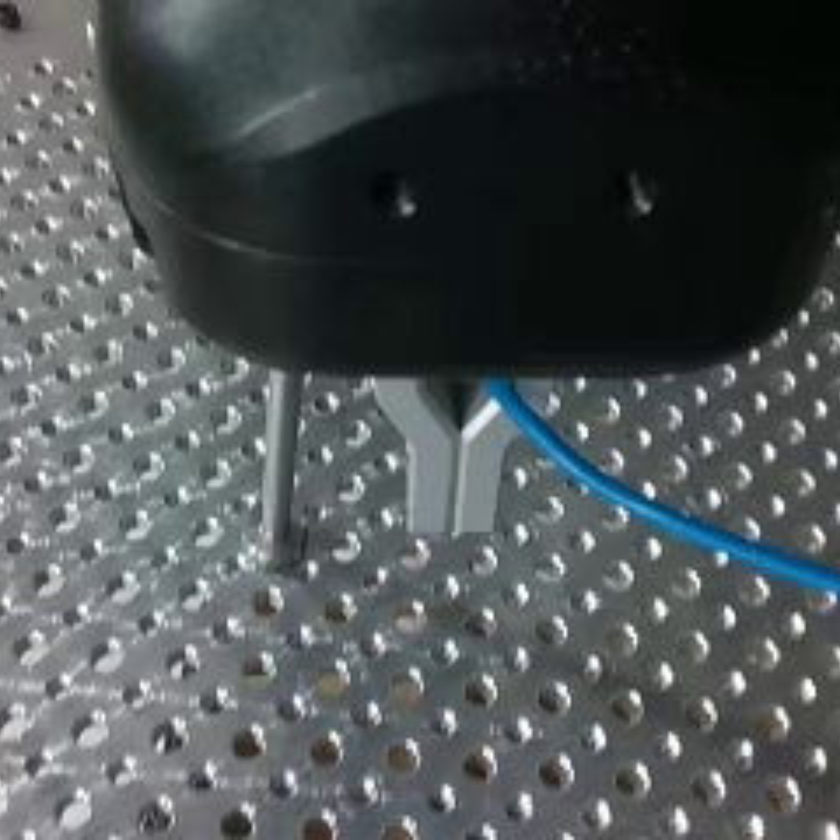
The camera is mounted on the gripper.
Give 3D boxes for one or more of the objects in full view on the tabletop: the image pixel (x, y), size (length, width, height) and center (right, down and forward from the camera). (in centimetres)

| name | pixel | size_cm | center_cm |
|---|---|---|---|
| thin metal rod | [285, 386] | [0.9, 0.7, 8.0] | [-3.6, 1.5, 27.0] |

